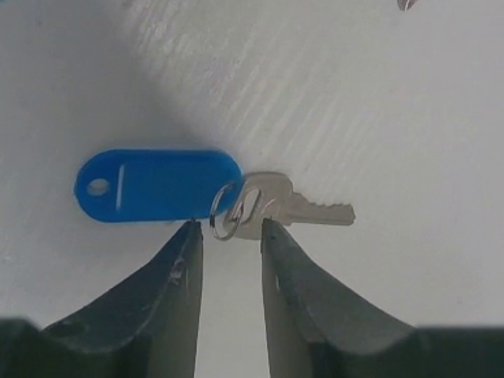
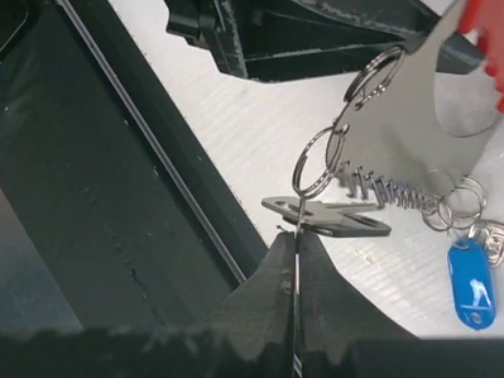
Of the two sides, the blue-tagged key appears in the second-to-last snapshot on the left.
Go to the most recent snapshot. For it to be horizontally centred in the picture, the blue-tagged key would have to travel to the left.
